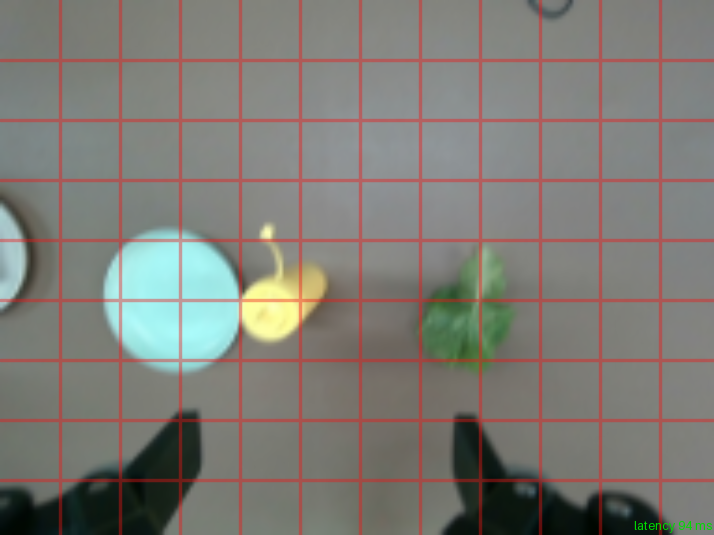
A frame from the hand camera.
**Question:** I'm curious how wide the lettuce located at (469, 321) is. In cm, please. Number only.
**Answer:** 10.8

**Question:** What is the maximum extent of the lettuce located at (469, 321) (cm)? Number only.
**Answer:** 15.6

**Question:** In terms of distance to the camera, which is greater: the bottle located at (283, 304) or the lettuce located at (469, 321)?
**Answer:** lettuce

